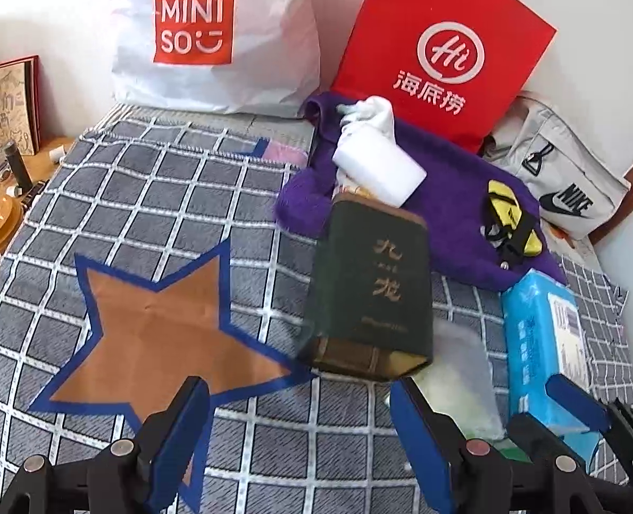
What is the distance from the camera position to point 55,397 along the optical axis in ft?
0.489

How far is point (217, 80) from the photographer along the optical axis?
294mm

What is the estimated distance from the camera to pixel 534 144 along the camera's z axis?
406 millimetres

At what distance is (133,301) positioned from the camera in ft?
0.677

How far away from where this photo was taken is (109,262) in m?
0.215

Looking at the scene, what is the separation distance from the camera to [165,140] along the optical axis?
0.304m

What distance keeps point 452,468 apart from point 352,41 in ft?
1.347

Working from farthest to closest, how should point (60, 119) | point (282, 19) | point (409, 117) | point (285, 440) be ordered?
point (60, 119), point (409, 117), point (282, 19), point (285, 440)

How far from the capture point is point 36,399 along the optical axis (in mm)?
141

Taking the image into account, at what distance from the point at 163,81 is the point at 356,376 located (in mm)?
357

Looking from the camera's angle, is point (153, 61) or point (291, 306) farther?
point (153, 61)

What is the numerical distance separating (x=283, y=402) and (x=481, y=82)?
42.3 cm

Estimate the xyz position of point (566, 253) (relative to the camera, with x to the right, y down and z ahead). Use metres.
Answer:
(0.441, -0.023, 0.453)

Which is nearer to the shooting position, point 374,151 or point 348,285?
point 348,285

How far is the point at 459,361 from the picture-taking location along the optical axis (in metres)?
0.231

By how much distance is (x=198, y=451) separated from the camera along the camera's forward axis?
166 mm

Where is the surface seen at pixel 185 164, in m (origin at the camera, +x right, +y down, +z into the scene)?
(-0.127, -0.095, 0.297)

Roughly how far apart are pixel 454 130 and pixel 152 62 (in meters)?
0.383

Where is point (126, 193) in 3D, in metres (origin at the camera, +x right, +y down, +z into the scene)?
(-0.171, -0.063, 0.260)

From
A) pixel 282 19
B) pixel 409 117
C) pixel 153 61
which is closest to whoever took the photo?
pixel 282 19

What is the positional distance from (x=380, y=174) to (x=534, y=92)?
32.9 cm

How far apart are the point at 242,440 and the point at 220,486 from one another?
0.111 feet

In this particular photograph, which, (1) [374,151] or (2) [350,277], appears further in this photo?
(1) [374,151]
